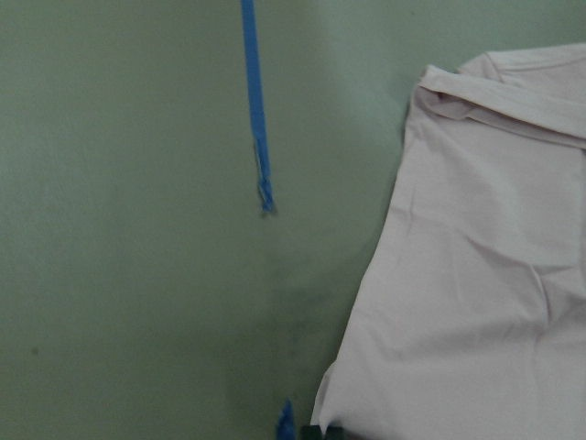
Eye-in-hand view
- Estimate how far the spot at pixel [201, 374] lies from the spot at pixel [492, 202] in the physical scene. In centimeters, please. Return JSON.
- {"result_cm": 19.7}
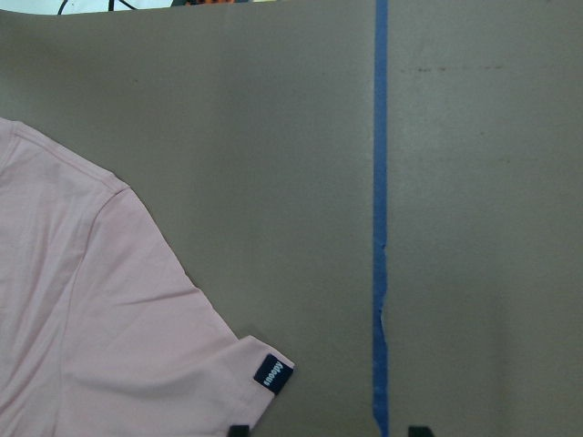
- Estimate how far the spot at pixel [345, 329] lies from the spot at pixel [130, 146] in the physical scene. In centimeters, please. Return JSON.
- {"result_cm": 23.2}
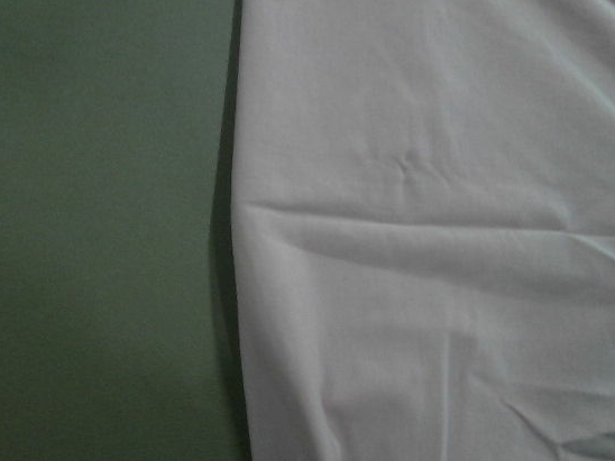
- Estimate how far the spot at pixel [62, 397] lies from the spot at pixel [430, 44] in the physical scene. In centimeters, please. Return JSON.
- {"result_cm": 17.4}
